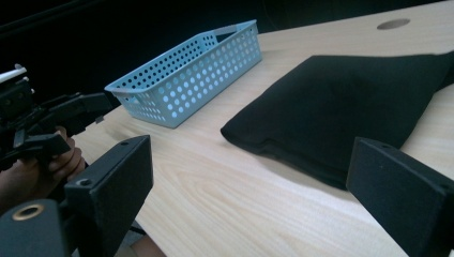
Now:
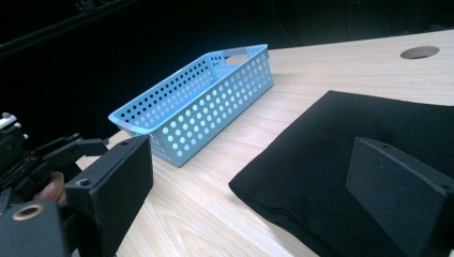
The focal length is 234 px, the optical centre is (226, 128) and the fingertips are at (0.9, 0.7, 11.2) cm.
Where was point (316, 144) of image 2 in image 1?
[299, 91]
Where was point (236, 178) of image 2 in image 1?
[227, 124]
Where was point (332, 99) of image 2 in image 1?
[314, 60]
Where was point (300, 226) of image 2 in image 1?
[283, 148]
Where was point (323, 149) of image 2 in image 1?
[305, 94]
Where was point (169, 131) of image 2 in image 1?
[165, 91]
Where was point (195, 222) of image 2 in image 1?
[189, 164]
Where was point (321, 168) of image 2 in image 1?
[303, 107]
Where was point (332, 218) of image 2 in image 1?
[310, 138]
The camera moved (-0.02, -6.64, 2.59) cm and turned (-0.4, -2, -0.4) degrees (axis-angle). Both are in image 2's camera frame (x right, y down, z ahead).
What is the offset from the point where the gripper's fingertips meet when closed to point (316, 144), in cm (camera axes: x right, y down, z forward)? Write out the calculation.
In image 1: (299, 91)
Lens distortion: small
With the camera's turn undone = (299, 91) rotated by (0.4, 2, 0.4) degrees = (308, 89)
Disparity in y = 89 − 144 = -55 px
Pixels from centre = 89 − 128 = -39 px
Depth = (focal length × move down − pixels from centre × move ahead) ÷ disparity = (234 × (-6.64) − (-39) × 2.59) ÷ (-55) = (-1553.76 − (-101.01)) ÷ (-55) = -1452.75 ÷ (-55) = 26.4 cm
Right of the camera = (x − centre x) × depth ÷ focal length = (316 − 226) × 26.4 ÷ 234 = 10.2 cm
Down from the camera = (y − centre y) × depth ÷ focal length = (144 − 128) × 26.4 ÷ 234 = 1.8 cm
From the fingertips = (right, down, depth) − fingertips = (10.2, 1.8, 26.4) − (0.9, 0.7, 11.2) = (9.3, 1.1, 15.2) cm
If I closed now, would that point be between the fingertips? no
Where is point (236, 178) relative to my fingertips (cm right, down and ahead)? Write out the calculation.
In image 1: (227, 124)
Lens distortion: small
With the camera's turn undone = (227, 124) rotated by (0.4, 2, 0.4) degrees = (235, 122)
Disparity in y = 122 − 178 = -56 px
Pixels from centre = 122 − 128 = -6 px
Depth = (focal length × move down − pixels from centre × move ahead) ÷ disparity = (234 × (-6.64) − (-6) × 2.59) ÷ (-56) = (-1553.76 − (-15.54)) ÷ (-56) = -1538.22 ÷ (-56) = 27.5 cm
Right of the camera = (x − centre x) × depth ÷ focal length = (236 − 226) × 27.5 ÷ 234 = 1.2 cm
Down from the camera = (y − centre y) × depth ÷ focal length = (178 − 128) × 27.5 ÷ 234 = 5.9 cm
From the fingertips = (right, down, depth) − fingertips = (1.2, 5.9, 27.5) − (0.9, 0.7, 11.2) = (0.3, 5.2, 16.3) cm
If I closed now, would that point be between the fingertips? no
